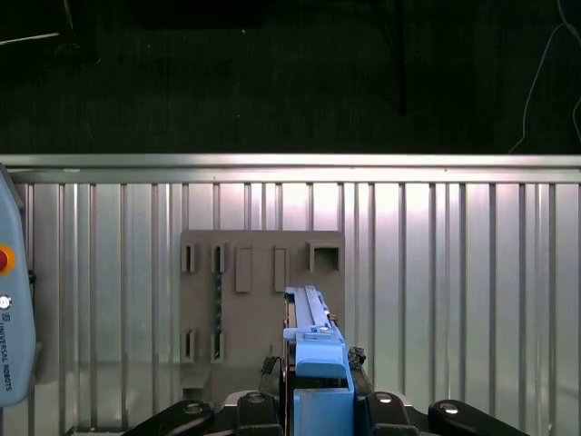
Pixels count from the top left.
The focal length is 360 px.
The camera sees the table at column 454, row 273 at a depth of 46.0 centimetres.
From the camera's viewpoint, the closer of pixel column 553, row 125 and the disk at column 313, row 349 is the disk at column 313, row 349.
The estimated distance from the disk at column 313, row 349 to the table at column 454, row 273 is 38.5 centimetres.
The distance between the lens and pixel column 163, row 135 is 127.1 centimetres.
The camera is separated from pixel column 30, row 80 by 125.6 centimetres.
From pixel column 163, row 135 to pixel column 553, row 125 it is 140.3 centimetres.
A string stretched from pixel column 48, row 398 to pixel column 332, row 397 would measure 49.3 centimetres.
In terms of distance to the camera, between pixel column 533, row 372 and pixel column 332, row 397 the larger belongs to pixel column 533, row 372.
